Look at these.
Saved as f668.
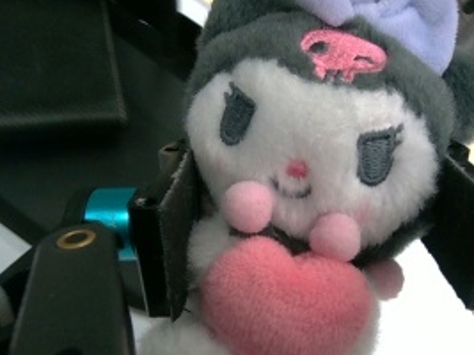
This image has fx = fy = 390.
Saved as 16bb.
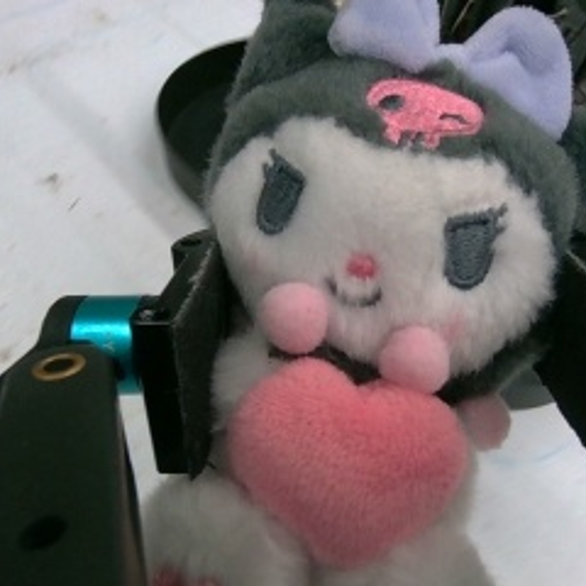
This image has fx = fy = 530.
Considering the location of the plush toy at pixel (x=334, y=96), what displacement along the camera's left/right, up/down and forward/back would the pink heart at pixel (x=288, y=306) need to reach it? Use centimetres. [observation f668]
1.0 cm right, 4.3 cm up, 0.6 cm forward.
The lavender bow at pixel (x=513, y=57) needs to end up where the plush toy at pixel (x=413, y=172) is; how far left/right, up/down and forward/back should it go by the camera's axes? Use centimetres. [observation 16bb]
2.0 cm left, 2.4 cm down, 1.2 cm back.
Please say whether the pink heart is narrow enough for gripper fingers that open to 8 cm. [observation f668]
Yep.
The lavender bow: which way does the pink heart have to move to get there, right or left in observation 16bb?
Right.
